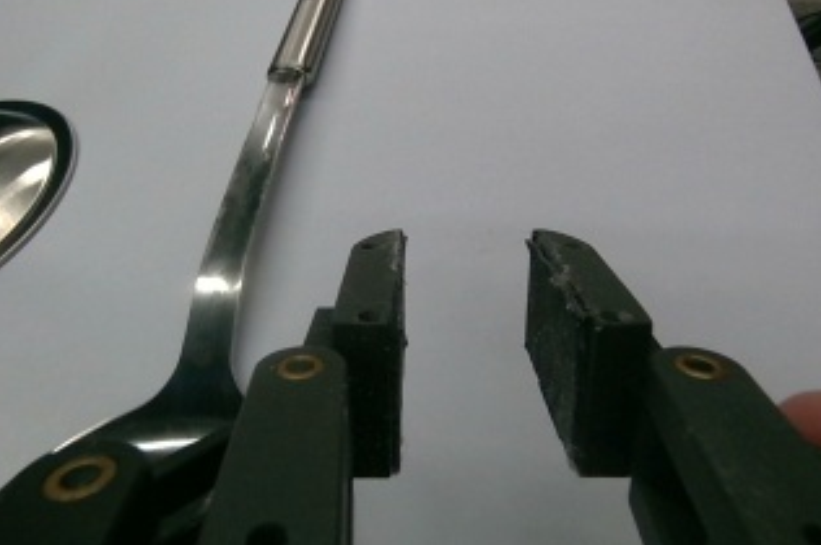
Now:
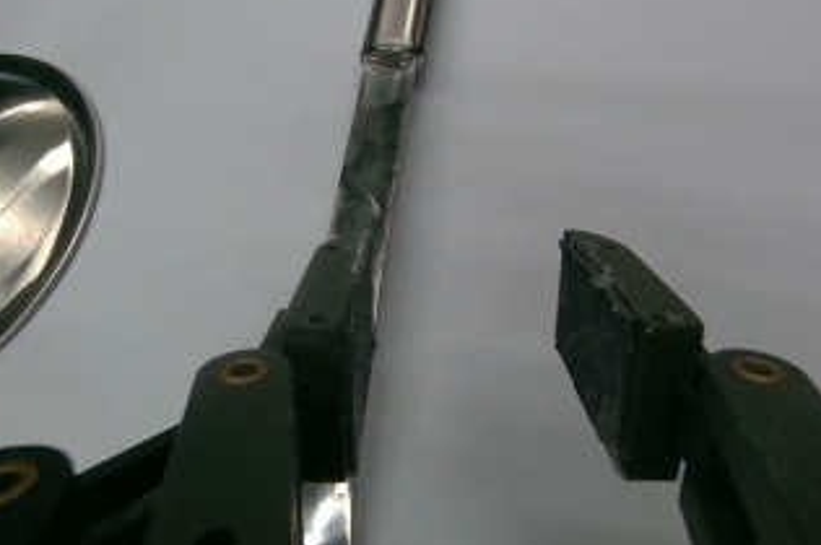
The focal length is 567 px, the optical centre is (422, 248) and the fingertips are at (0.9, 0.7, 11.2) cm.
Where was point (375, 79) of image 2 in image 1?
[275, 85]
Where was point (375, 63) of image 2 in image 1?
[276, 79]
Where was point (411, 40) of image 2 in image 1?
[304, 62]
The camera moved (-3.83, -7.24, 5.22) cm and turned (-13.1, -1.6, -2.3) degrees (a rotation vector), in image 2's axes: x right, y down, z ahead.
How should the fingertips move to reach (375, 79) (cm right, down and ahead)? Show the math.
Same point in image 1: (275, 85)
Lens distortion: small
Corrected for the turn = (275, 85) rotated by (13.1, 1.6, 2.3) degrees = (288, -73)
Shift in y = -73 − 79 = -152 px
Pixels from centre = -73 − 248 = -321 px
Depth = (focal length × move down − pixels from centre × move ahead) ÷ shift = (567 × (-7.24) − (-321) × 5.22) ÷ (-152) = (-4105.08 − (-1675.62)) ÷ (-152) = -2429.46 ÷ (-152) = 16.0 cm
Right of the camera = (x − centre x) × depth ÷ focal length = (375 − 422) × 16.0 ÷ 567 = -1.3 cm
Down from the camera = (y − centre y) × depth ÷ focal length = (79 − 248) × 16.0 ÷ 567 = -4.8 cm
From the fingertips = (right, down, depth) − fingertips = (-1.3, -4.8, 16.0) − (0.9, 0.7, 11.2) = (-2.2, -5.5, 4.8) cm
Between the fingers? no
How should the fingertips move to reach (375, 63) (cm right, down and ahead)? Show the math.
Same point in image 1: (276, 79)
Lens distortion: small
Corrected for the turn = (276, 79) rotated by (13.1, 1.6, 2.3) degrees = (289, -80)
Shift in y = -80 − 63 = -143 px
Pixels from centre = -80 − 248 = -328 px
Depth = (focal length × move down − pixels from centre × move ahead) ÷ shift = (567 × (-7.24) − (-328) × 5.22) ÷ (-143) = (-4105.08 − (-1712.16)) ÷ (-143) = -2392.92 ÷ (-143) = 16.7 cm
Right of the camera = (x − centre x) × depth ÷ focal length = (375 − 422) × 16.7 ÷ 567 = -1.4 cm
Down from the camera = (y − centre y) × depth ÷ focal length = (63 − 248) × 16.7 ÷ 567 = -5.4 cm
From the fingertips = (right, down, depth) − fingertips = (-1.4, -5.4, 16.7) − (0.9, 0.7, 11.2) = (-2.3, -6.1, 5.5) cm
Between the fingers? no
